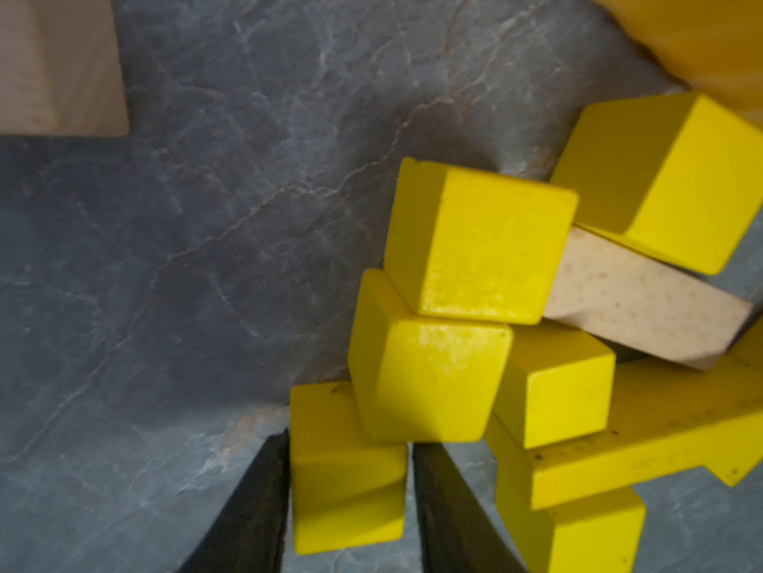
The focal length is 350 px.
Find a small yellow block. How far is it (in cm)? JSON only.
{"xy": [344, 488], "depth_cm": 8.4}
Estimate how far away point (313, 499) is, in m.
0.084
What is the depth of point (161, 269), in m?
0.093
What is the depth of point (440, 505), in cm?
7.0
